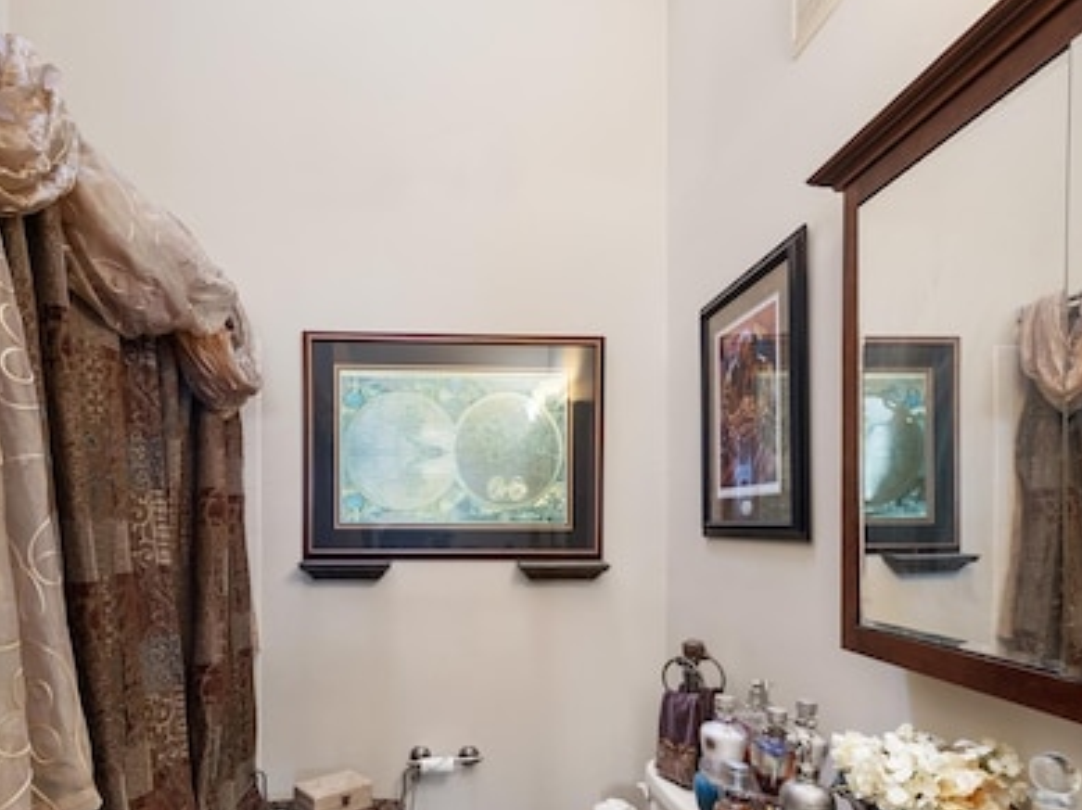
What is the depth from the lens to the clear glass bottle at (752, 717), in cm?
111.6
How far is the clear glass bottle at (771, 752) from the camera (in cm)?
95.5
